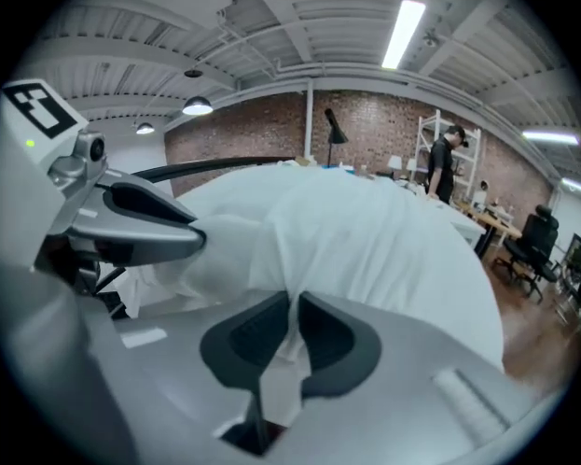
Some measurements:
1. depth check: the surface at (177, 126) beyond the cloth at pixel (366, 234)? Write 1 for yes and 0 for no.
1
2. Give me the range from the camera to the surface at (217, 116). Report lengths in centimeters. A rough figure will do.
Its depth is about 283 cm.
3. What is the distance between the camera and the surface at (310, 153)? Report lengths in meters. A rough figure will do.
2.62 m.
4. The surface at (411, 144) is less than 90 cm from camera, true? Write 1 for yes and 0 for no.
0
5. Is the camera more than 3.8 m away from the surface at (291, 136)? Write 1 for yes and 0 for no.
0
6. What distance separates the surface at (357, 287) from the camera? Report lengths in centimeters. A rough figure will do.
Around 10 cm.
